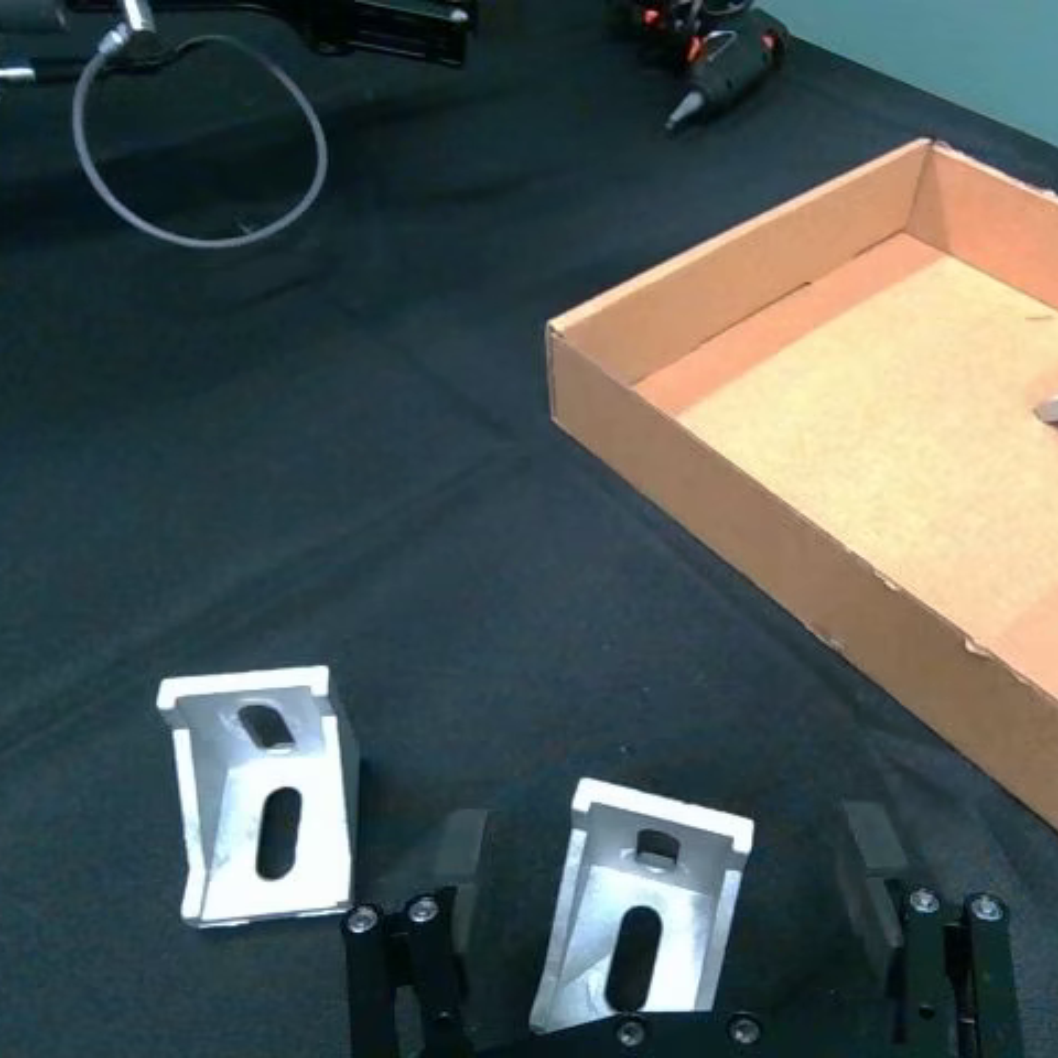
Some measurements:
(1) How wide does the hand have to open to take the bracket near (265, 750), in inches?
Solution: I'd put it at 1.4in.
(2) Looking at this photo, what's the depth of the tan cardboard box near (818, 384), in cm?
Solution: The camera is 31.2cm from the tan cardboard box near (818, 384).
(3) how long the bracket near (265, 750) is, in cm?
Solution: 5.5cm, roughly.
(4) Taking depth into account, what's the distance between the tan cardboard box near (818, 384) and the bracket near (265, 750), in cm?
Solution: 21.8cm
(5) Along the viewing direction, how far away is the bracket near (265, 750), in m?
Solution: Close to 0.203m.
